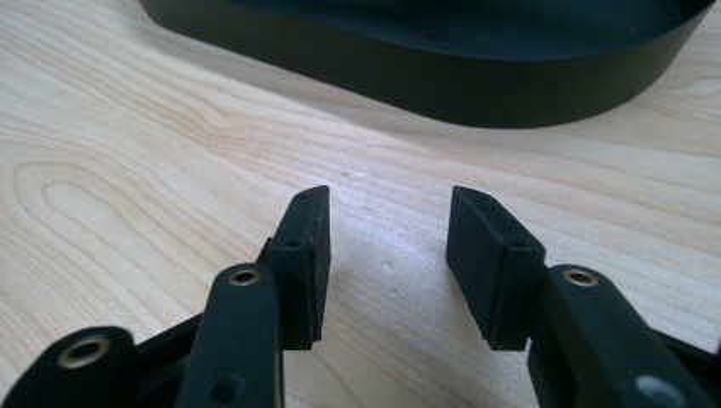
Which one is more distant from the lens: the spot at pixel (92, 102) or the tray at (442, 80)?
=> spot at pixel (92, 102)
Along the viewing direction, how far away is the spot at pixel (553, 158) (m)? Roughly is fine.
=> 0.13
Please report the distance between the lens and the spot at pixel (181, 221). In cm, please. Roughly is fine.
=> 13
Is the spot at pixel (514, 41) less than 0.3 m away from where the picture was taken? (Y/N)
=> Y
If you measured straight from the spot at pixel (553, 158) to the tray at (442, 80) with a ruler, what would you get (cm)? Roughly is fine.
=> 5
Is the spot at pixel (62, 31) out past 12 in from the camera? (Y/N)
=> N
